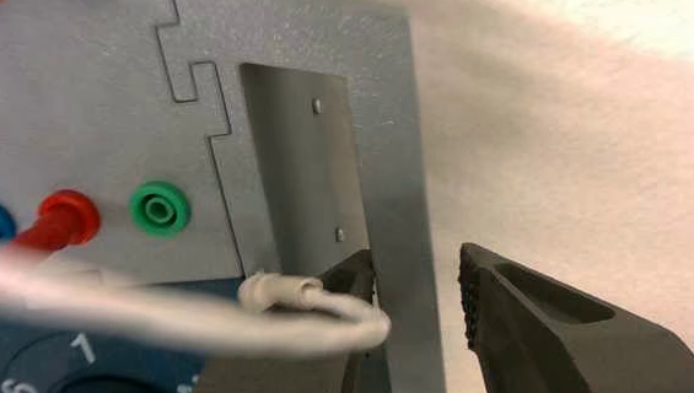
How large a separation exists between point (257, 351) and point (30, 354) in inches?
4.42

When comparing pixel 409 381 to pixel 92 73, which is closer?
pixel 92 73

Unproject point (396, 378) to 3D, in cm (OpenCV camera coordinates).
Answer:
(1.4, 5.1, 14.6)

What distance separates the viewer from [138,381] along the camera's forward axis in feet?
0.514

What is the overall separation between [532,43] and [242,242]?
0.107 m

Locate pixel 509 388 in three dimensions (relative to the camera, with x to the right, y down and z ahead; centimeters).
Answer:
(3.5, 4.1, 11.0)

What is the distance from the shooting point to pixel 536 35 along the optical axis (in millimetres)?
159

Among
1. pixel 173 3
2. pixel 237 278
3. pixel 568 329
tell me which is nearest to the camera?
pixel 568 329

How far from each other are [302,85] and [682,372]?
10.1 centimetres

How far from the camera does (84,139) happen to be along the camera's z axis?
0.129 meters

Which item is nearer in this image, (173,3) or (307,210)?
(173,3)

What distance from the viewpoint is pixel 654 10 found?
152 mm

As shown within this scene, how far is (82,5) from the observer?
0.117 meters

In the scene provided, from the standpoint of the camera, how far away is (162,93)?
123 mm

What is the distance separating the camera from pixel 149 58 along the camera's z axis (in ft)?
0.393

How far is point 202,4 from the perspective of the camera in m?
0.113

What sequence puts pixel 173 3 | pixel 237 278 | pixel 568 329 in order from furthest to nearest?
pixel 237 278 → pixel 173 3 → pixel 568 329

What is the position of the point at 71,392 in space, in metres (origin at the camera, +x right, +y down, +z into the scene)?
(-0.077, 0.055, 0.155)

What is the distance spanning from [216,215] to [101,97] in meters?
0.038

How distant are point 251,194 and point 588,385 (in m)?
0.086

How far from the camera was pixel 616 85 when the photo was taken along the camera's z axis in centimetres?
16.3

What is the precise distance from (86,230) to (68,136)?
2.4 centimetres

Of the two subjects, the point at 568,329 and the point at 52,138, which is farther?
the point at 52,138
